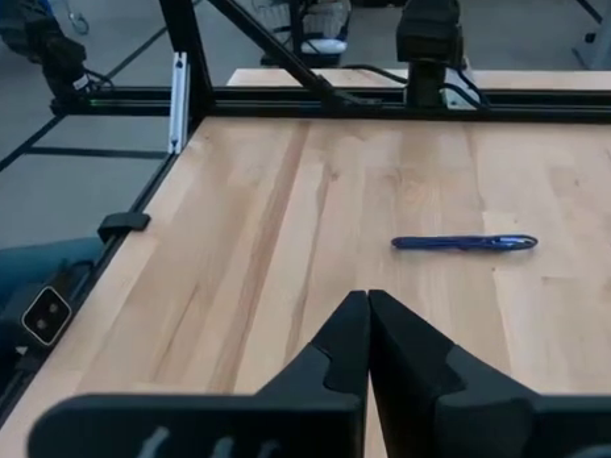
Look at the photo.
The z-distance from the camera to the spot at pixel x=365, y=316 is 0.086 m.
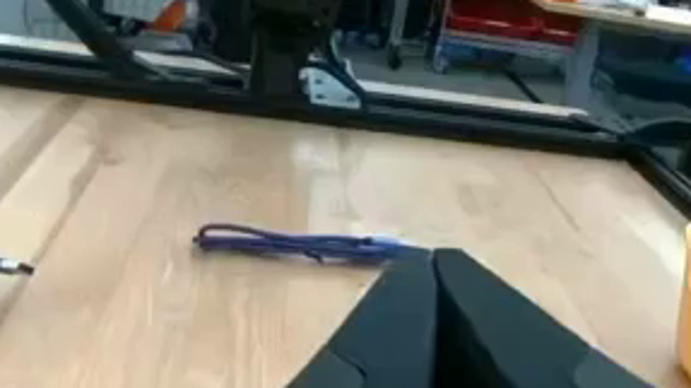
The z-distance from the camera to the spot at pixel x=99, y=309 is 0.413 m.
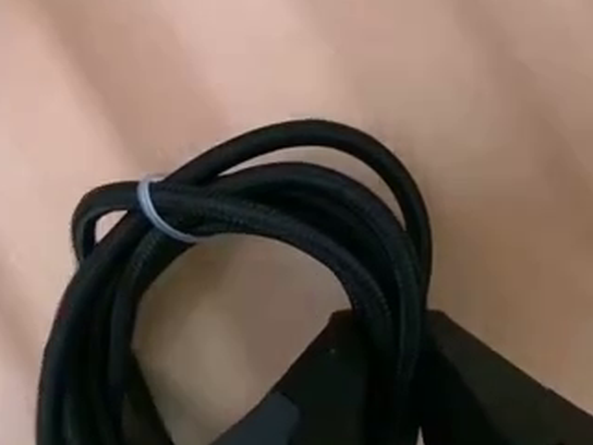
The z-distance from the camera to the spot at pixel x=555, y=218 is 0.104 m.
